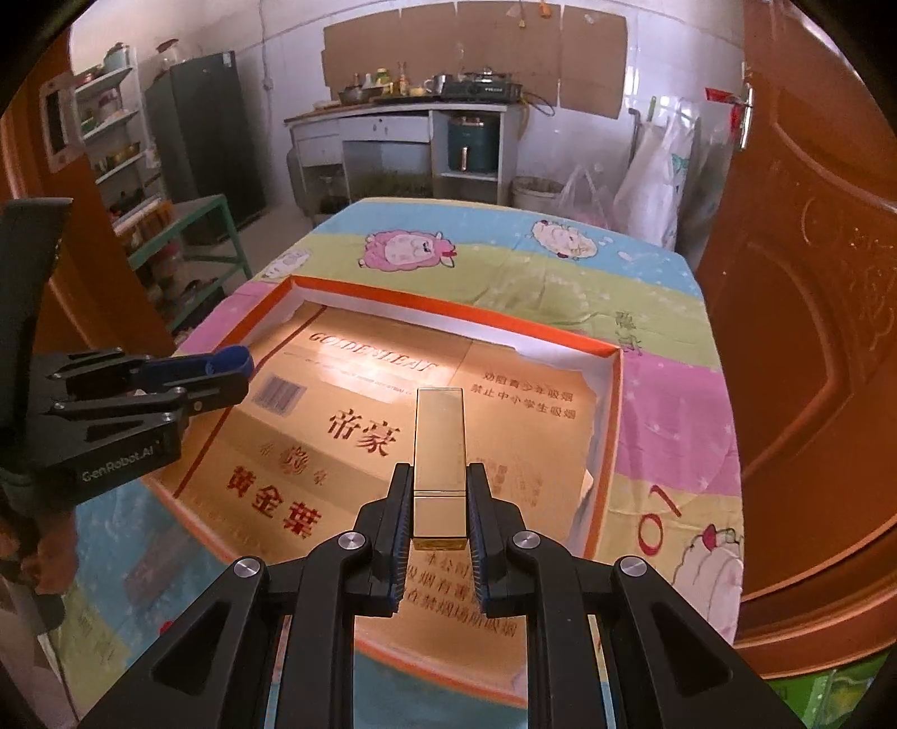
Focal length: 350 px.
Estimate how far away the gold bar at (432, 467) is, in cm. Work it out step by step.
Actual span ≈ 1.8 cm
Edges: (413, 468), (466, 467)
Apparent span = √((466 − 413)² + (468 − 467)²) = 53 px
Distance from the camera = focal length × actual span ÷ apparent span = 350 × 1.8 ÷ 53 = 11.9 cm
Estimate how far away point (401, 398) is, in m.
0.236
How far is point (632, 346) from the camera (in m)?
0.274
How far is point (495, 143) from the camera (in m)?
1.304
